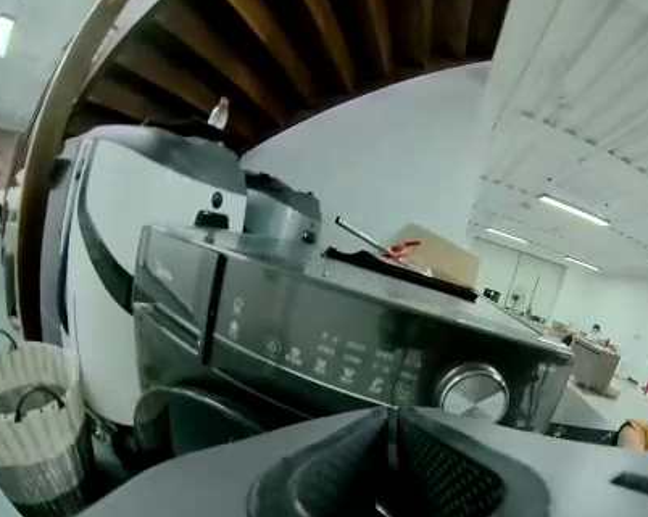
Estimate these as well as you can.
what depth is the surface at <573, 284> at 3945 millimeters.
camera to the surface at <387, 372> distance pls 197 millimeters.
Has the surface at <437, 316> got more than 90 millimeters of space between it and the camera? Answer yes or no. Yes.
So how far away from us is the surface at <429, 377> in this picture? 184 millimeters.
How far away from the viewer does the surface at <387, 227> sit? 1646 millimeters.
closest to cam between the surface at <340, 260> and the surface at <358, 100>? The surface at <340, 260>.
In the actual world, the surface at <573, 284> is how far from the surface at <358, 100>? 6411 millimeters.
